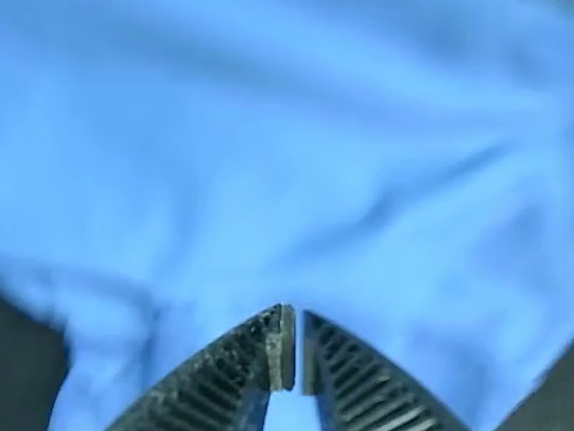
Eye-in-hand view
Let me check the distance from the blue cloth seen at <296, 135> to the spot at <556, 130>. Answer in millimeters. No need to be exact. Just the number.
93
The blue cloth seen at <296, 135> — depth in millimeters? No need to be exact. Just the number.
191
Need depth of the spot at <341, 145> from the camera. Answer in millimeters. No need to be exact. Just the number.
191
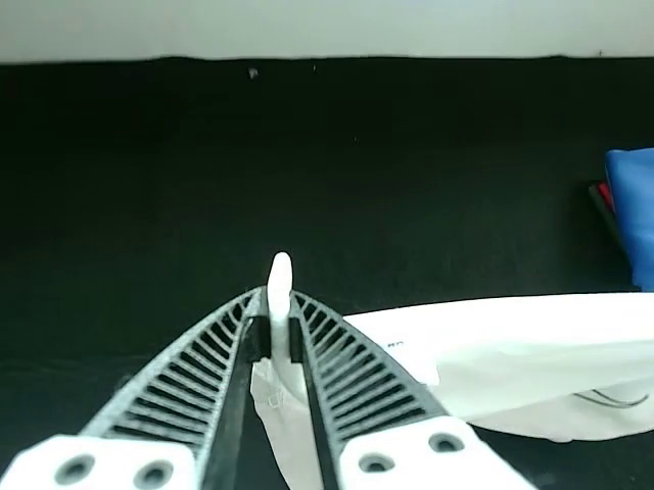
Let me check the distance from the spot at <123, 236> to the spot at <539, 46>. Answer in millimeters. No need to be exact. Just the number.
504
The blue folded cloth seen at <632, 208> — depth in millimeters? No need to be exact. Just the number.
449
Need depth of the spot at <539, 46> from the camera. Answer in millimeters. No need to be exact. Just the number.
544
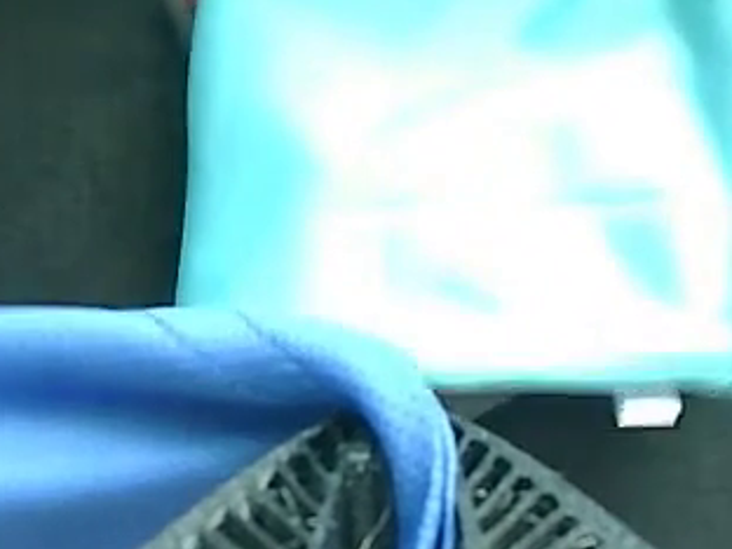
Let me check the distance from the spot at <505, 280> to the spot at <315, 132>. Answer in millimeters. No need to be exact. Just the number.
63
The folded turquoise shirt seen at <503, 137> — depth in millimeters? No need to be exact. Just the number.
273
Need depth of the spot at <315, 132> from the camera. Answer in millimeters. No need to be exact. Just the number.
274
